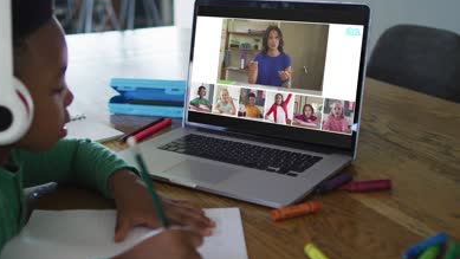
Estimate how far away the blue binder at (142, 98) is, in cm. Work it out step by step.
Edge pixels: (108, 101), (183, 105)
Physical span across the view ≈ 16.7 cm
Apparent span = √((183 − 108)² + (105 − 101)²) = 75 px
Focal length ≈ 570 px
Distance = focal length × physical span ÷ apparent span = 570 × 16.7 ÷ 75 = 126.9 cm
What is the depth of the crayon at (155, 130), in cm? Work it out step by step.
Edge pixels: (135, 139), (172, 119)
Physical span across the view ≈ 8.4 cm
Apparent span = √((172 − 135)² + (139 − 119)²) = 42 px
Distance = focal length × physical span ÷ apparent span = 570 × 8.4 ÷ 42 = 114.0 cm
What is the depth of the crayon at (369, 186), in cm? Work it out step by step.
Edge pixels: (340, 188), (392, 184)
Physical span across the view ≈ 7.6 cm
Apparent span = √((392 − 340)² + (188 − 184)²) = 52 px
Distance = focal length × physical span ÷ apparent span = 570 × 7.6 ÷ 52 = 83.3 cm
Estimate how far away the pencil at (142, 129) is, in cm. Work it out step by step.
Edge pixels: (119, 140), (163, 117)
Physical span across the view ≈ 9.8 cm
Apparent span = √((163 − 119)² + (140 − 117)²) = 50 px
Distance = focal length × physical span ÷ apparent span = 570 × 9.8 ÷ 50 = 111.7 cm
